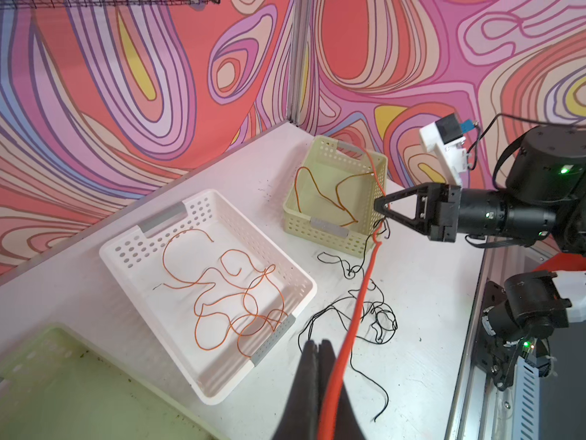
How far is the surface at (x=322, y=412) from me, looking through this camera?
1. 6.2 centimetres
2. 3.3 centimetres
1
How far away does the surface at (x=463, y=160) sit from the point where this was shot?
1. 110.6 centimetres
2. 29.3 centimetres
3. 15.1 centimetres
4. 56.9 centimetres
2
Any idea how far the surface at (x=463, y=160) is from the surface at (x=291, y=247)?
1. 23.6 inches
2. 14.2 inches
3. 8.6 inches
2
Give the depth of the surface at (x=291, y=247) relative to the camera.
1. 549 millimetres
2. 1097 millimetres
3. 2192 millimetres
1
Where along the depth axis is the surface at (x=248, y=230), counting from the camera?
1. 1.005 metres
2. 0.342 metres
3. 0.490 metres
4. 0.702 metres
3
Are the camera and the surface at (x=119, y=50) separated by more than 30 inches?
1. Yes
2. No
2
